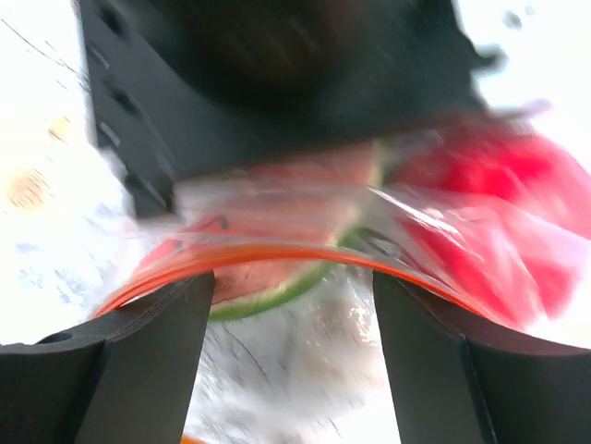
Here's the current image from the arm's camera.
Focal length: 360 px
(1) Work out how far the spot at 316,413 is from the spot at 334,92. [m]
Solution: 0.16m
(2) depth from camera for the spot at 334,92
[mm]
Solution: 74mm
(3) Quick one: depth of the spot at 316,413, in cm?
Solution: 18cm
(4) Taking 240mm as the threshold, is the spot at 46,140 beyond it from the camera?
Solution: no
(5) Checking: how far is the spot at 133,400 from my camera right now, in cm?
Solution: 8cm
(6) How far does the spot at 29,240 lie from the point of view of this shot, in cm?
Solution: 18cm
